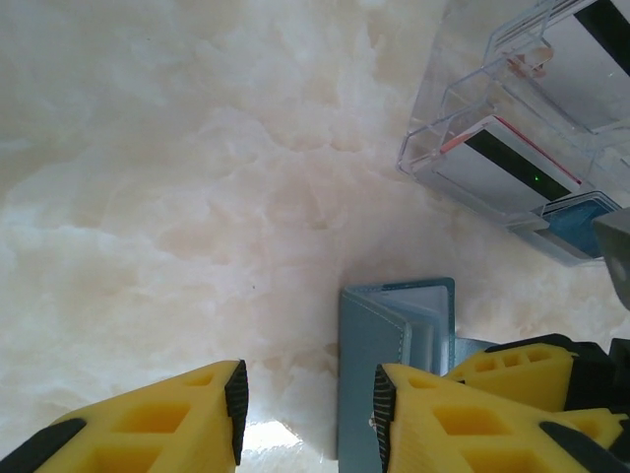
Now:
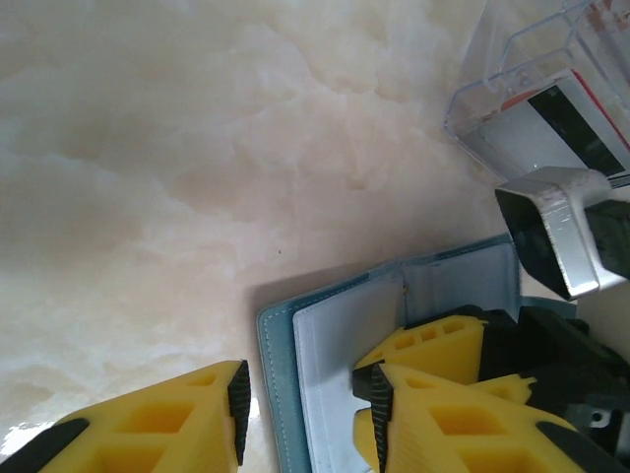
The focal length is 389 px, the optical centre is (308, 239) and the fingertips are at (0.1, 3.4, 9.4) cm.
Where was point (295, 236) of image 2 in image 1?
[267, 273]
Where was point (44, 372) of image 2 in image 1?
[64, 394]
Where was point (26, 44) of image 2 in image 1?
[43, 149]
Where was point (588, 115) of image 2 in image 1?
[520, 150]
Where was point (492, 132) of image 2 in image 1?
[444, 168]
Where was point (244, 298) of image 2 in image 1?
[225, 327]
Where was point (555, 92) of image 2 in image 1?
[486, 134]
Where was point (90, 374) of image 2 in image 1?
[100, 395]
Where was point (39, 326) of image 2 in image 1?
[59, 358]
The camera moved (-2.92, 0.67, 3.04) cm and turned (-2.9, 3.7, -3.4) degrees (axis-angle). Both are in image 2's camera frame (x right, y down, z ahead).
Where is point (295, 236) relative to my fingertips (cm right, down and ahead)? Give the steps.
In image 1: (267, 273)
Lens distortion: small
Without the rotation = (267, 273) rotated by (2.9, -3.7, 3.4) degrees = (240, 250)
Shift in x = 240 − 295 = -55 px
Pixels from centre = 240 − 308 = -68 px
Depth = (focal length × move right − pixels from centre × move ahead) / shift = (389 × (-2.92) − (-68) × 3.04) / (-55) = (-1135.88 − (-206.72)) / (-55) = -929.16 / (-55) = 16.9 cm
Right of the camera = (x − centre x) × depth / focal length = (295 − 308) × 16.9 / 389 = -0.6 cm
Down from the camera = (y − centre y) × depth / focal length = (236 − 239) × 16.9 / 389 = -0.1 cm
Offset = (right, down, depth) − fingertips = (-0.6, -0.1, 16.9) − (0.1, 3.4, 9.4) = (-0.7, -3.5, 7.5) cm
Would the fingertips close on that exact spot? no
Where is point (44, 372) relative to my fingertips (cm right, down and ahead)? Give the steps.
In image 1: (64, 394)
Lens distortion: small, but there's too little parallax to triangulate reliably
Estimated depth ≈ 12.4 cm
Right of the camera = (x − centre x) × depth / focal length = (44 − 308) × 12.4 / 389 = -8.4 cm
Down from the camera = (y − centre y) × depth / focal length = (372 − 239) × 12.4 / 389 = 4.2 cm
Offset = (right, down, depth) − fingertips = (-8.4, 4.2, 12.4) − (0.1, 3.4, 9.4) = (-8.5, 0.8, 3.0) cm
Would the fingertips close on that exact spot? no
